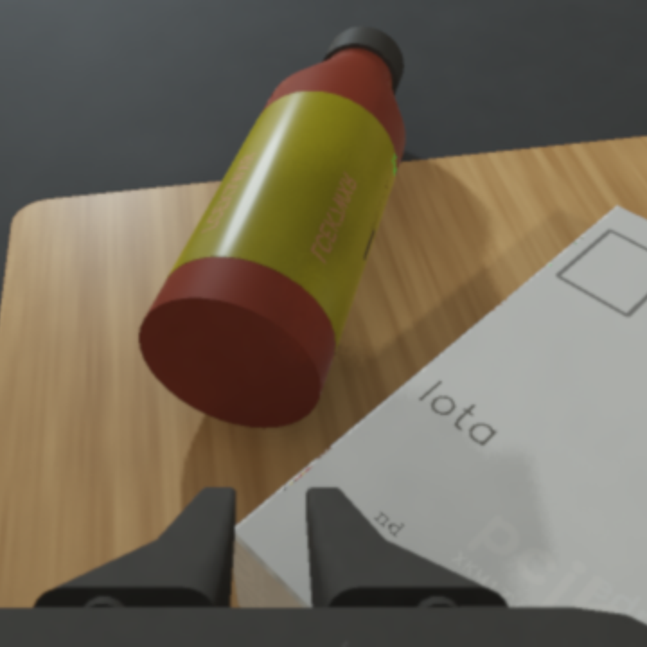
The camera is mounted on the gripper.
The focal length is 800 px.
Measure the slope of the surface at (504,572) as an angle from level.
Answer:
0 deg
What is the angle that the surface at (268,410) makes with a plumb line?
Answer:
0 deg
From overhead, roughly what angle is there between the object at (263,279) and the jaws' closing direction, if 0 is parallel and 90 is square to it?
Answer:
73 deg
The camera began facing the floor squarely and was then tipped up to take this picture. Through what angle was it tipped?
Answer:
43 deg
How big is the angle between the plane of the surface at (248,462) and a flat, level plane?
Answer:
0 deg
